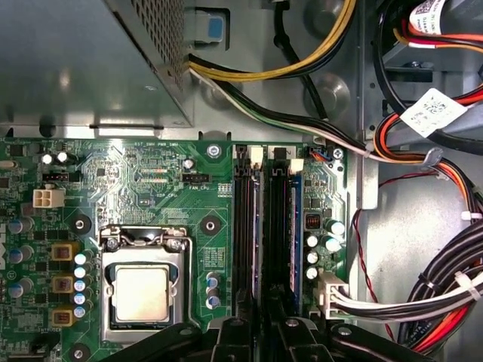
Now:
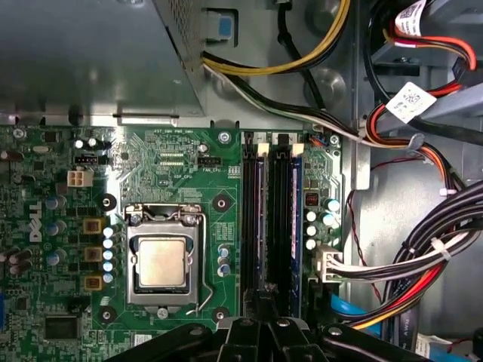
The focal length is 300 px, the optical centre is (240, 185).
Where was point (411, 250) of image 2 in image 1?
[430, 285]
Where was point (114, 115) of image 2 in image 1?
[90, 125]
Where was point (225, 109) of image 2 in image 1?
[215, 119]
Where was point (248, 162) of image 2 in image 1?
[240, 179]
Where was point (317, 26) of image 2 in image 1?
[317, 27]
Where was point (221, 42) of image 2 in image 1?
[211, 45]
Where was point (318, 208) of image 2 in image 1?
[320, 231]
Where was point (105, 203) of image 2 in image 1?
[78, 225]
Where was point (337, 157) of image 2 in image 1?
[341, 173]
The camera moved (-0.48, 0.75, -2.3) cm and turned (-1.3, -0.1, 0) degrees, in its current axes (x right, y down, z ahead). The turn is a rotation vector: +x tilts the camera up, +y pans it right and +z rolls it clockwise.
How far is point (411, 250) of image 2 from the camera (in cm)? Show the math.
Match in image 1: (430, 285)
Lens distortion: small
With the camera's turn undone = (430, 285) rotated by (1.3, 0.1, 0) degrees = (429, 278)
Disparity in y = 278 - 250 = 28 px
Pixels from centre = 278 - 185 = 93 px
Depth = (focal length × move down - pixels from centre × move ahead) / disparity = (300 × 0.75 - 93 × (-2.3)) / 28 = (225 - (-213.9)) / 28 = 438.9 / 28 = 15.7 cm
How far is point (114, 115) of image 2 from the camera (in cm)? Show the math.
Match in image 1: (90, 125)
Lens distortion: small
With the camera's turn undone = (90, 125) rotated by (1.3, 0.1, 0) degrees = (90, 118)
Disparity in x = 90 - 114 = -24 px
Pixels from centre = 90 - 240 = -150 px
Depth = (focal length × move right - pixels from centre × move ahead) / disparity = (300 × (-0.48) - (-150) × (-2.3)) / (-24) = (-144 - 345) / (-24) = -489 / (-24) = 20.4 cm
